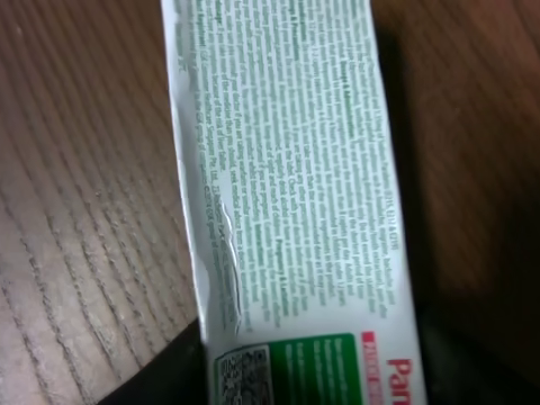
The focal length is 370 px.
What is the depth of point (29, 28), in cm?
11.0
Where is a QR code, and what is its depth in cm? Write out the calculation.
Location: (244, 372)
Edges: (218, 375), (270, 375)
Apparent size = 270 − 218 = 52 px
True size ≈ 1.1 cm
Distance from the camera = focal length × true size / apparent size = 370 × 1.1 / 52 = 7.8 cm
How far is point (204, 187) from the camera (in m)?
0.080
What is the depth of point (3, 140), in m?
0.105
